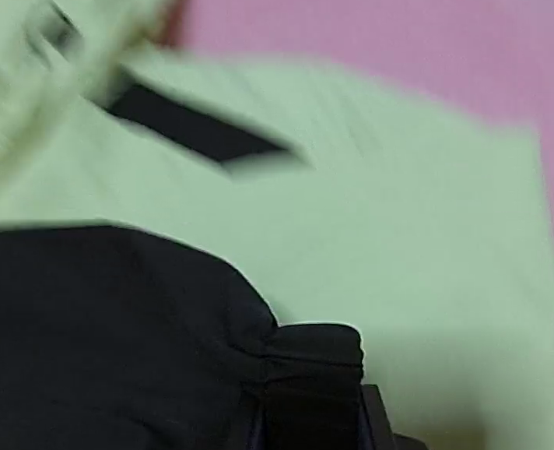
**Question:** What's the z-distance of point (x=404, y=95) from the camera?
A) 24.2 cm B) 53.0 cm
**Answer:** A)

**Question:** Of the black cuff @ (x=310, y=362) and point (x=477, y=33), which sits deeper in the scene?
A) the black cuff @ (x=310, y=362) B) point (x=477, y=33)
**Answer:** B)

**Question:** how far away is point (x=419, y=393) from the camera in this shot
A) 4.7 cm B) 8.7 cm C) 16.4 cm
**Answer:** C)

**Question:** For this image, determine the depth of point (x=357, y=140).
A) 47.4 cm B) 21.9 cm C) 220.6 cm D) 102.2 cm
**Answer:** B)

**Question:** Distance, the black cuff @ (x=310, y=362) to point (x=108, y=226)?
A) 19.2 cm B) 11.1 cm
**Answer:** B)

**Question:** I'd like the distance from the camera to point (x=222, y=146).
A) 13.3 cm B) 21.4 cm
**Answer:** B)

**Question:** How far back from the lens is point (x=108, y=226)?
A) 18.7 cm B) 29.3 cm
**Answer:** A)

